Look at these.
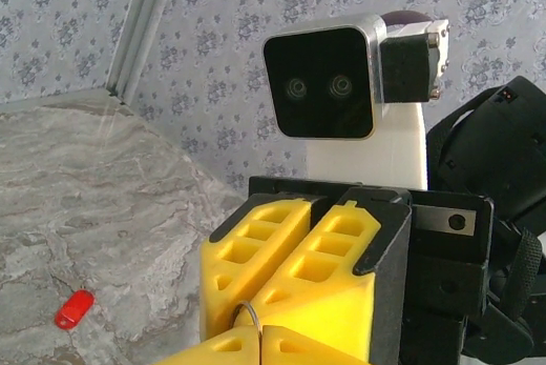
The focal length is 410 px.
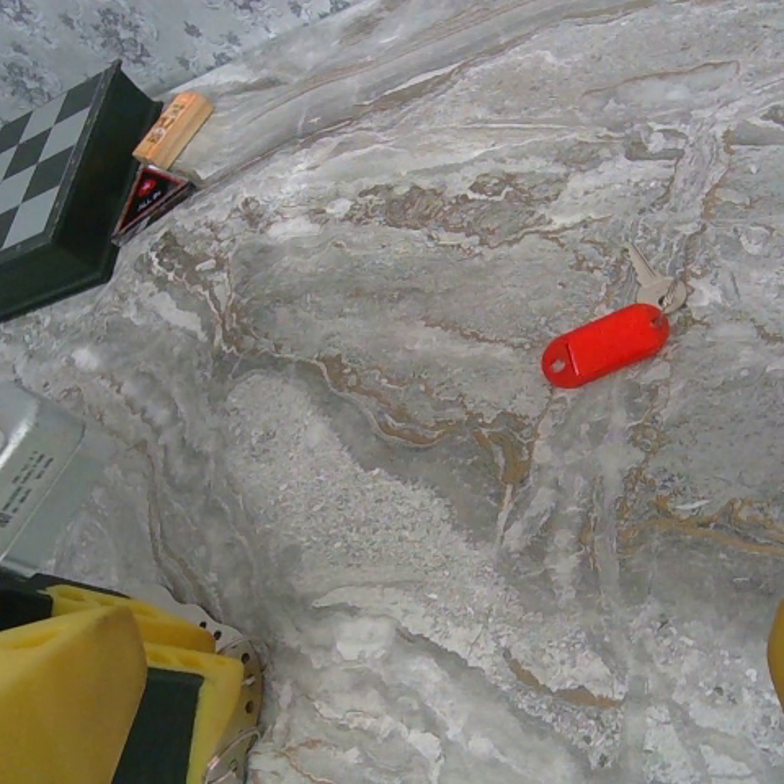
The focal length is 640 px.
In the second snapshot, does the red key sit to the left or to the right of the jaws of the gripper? Right.
